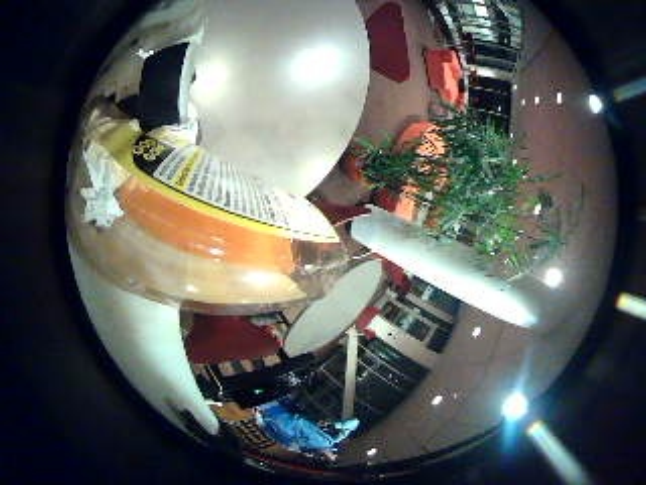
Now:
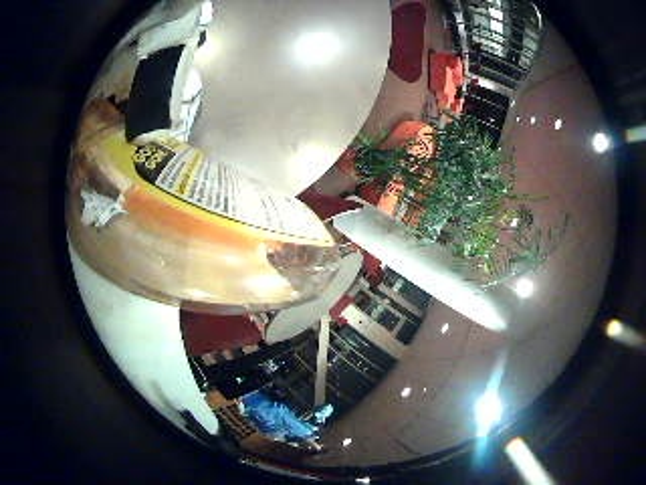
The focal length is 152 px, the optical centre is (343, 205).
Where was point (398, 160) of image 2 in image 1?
[406, 162]
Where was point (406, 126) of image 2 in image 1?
[413, 128]
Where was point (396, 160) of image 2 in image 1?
[403, 162]
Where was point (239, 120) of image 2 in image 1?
[235, 139]
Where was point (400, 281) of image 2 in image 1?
[429, 290]
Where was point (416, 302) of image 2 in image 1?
[447, 309]
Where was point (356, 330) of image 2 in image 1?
[385, 342]
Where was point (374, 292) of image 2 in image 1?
[402, 302]
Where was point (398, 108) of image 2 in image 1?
[400, 110]
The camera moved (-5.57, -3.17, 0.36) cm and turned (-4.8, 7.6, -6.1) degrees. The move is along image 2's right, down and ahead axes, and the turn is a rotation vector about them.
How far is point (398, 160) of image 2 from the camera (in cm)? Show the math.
Same point in image 1: (406, 162)
Lens distortion: small
Without the rotation = (406, 162) rotated by (4.8, -7.6, 6.1) degrees = (389, 156)
Shift in x = 389 - 398 = -9 px, too small to triangulate
Estimated depth ≈ 116.4 cm
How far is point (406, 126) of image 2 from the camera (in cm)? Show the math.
Same point in image 1: (413, 128)
Lens distortion: too large to triangulate
Estimated depth ≈ 219.1 cm
